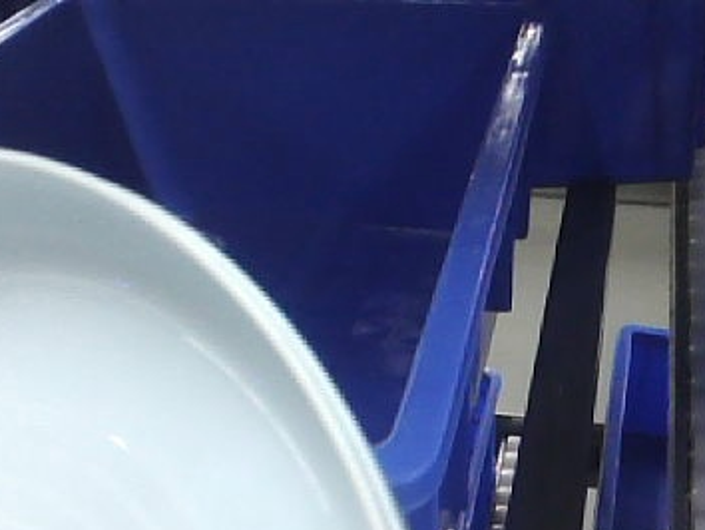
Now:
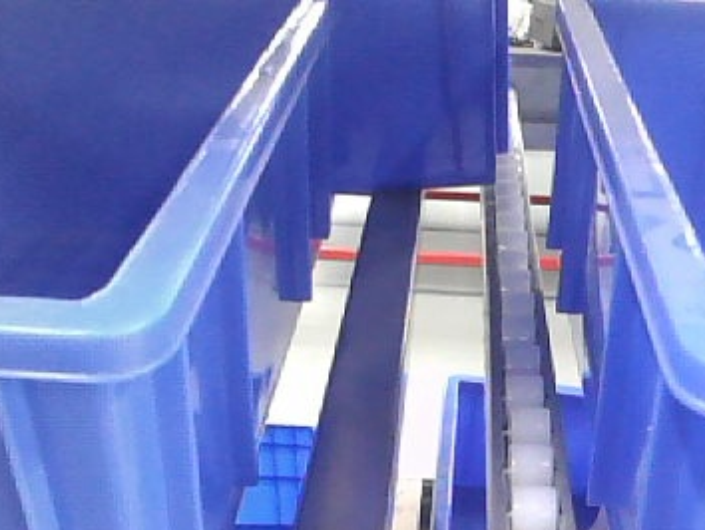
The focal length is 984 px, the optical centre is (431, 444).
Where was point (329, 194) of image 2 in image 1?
[529, 189]
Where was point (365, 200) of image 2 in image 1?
[561, 194]
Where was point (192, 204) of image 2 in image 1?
[447, 330]
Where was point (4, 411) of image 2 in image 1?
hidden
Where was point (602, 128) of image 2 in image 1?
out of view
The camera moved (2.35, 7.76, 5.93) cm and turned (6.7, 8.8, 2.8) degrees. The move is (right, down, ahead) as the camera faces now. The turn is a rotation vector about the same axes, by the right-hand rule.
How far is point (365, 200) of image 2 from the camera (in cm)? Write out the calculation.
In image 1: (561, 194)
Lens distortion: small
Without the rotation = (561, 194) rotated by (-6.7, -8.8, -2.8) degrees = (399, 313)
Disparity in y = 313 - 200 = 113 px
Pixels from centre = 313 - 444 = -131 px
Depth = (focal length * move down - pixels from centre * move ahead) / disparity = (984 * 7.76 - (-131) * 5.93) / 113 = (7635.84 - (-776.83)) / 113 = 8412.67 / 113 = 74.4 cm
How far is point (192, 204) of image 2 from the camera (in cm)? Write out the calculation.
In image 1: (447, 330)
Lens distortion: small
Without the rotation = (447, 330) rotated by (-6.7, -8.8, -2.8) degrees = (292, 448)
Disparity in y = 448 - 204 = 244 px
Pixels from centre = 448 - 444 = 4 px
Depth = (focal length * move down - pixels from centre * move ahead) / disparity = (984 * 7.76 - 4 * 5.93) / 244 = (7635.84 - 23.72) / 244 = 7612.12 / 244 = 31.2 cm
